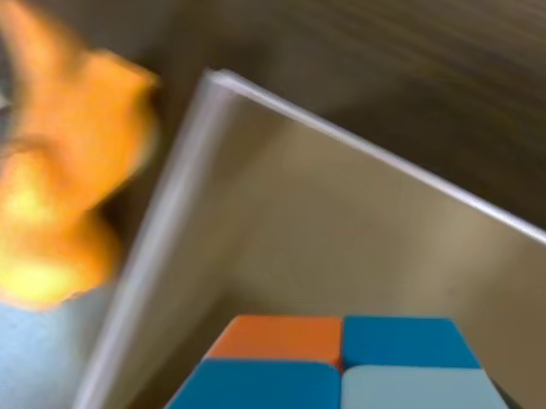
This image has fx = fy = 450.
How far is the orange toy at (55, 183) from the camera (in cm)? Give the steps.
Physical span: about 14.4 cm
Opposite edges: (45, 307), (69, 30)
Span in the image = sqrt((69 - 45)^2 + (307 - 30)^2) = 278 px
Distance = focal length * physical span / span in the image = 450 * 14.4 / 278 = 23.3 cm
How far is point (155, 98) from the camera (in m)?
0.260
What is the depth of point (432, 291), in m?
0.245
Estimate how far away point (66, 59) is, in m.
0.210
